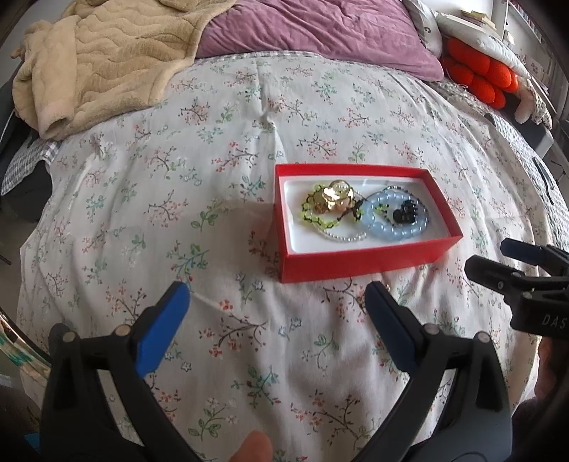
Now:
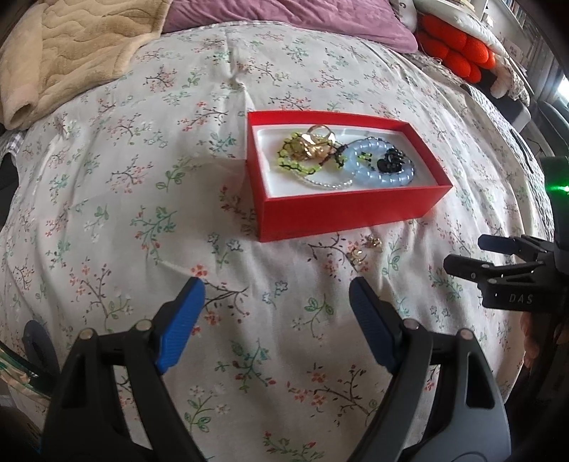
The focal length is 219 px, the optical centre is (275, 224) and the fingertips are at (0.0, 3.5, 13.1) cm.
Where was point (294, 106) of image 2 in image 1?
[321, 149]
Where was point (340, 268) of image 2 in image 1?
[349, 311]
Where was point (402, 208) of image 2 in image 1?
[414, 255]
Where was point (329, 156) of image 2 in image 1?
[347, 211]
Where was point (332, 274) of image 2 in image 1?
[341, 316]
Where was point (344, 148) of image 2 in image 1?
[363, 201]
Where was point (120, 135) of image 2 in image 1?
[157, 167]
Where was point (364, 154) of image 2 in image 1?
[381, 206]
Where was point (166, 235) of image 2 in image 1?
[198, 270]
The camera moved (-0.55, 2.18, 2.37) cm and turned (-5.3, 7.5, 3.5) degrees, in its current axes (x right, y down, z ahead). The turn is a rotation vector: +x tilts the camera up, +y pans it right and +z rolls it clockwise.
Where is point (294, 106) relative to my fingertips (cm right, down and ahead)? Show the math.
In image 1: (321, 149)
Lens distortion: too large to triangulate
Depth ≈ 25.2 cm
Right of the camera ≈ 2.4 cm
Down from the camera ≈ -15.1 cm
From the fingertips = (right, down, depth) - fingertips = (2.4, -15.1, 25.2) - (0.0, 3.5, 13.1) = (2.4, -18.6, 12.1) cm
Between the fingers? no
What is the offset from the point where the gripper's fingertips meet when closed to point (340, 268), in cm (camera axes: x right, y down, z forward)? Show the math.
In image 1: (349, 311)
Lens distortion: too large to triangulate
Depth ≈ 17.0 cm
Right of the camera ≈ 5.3 cm
Down from the camera ≈ 3.6 cm
From the fingertips = (right, down, depth) - fingertips = (5.3, 3.6, 17.0) - (0.0, 3.5, 13.1) = (5.3, 0.1, 3.9) cm
Between the fingers? no
